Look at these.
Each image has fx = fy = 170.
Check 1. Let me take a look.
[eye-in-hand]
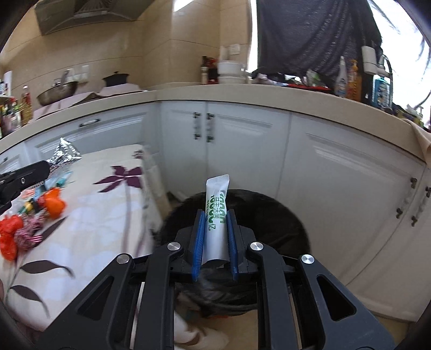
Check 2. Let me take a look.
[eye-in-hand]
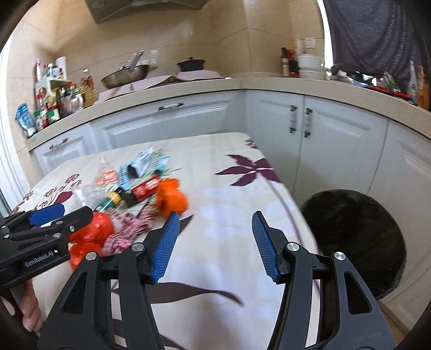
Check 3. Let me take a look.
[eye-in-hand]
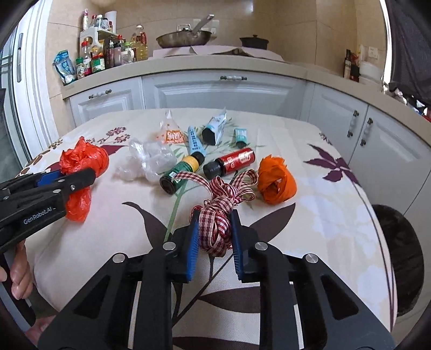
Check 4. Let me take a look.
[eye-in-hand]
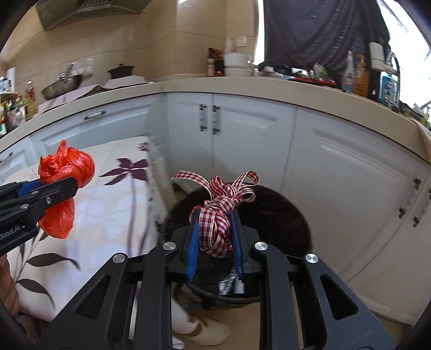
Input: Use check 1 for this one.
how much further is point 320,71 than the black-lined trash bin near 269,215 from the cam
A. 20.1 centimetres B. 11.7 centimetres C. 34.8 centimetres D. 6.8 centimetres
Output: C
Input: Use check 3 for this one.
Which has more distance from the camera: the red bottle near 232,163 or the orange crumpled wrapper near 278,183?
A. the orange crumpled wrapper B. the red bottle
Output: B
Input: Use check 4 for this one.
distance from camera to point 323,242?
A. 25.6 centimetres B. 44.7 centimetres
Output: B
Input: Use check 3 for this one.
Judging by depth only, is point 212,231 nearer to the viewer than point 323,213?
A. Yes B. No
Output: A
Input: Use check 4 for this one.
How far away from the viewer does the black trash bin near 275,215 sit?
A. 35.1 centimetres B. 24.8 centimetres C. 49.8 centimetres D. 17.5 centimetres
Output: A
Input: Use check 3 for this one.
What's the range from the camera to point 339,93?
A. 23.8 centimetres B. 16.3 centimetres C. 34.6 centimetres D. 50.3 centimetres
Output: D
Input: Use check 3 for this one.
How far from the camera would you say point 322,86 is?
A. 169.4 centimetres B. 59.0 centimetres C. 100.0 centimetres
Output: B
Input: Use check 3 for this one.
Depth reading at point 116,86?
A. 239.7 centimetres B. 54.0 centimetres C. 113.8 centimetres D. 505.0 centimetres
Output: B
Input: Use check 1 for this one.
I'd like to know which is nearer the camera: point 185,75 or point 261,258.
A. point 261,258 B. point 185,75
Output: A
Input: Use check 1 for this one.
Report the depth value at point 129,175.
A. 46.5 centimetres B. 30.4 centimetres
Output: B
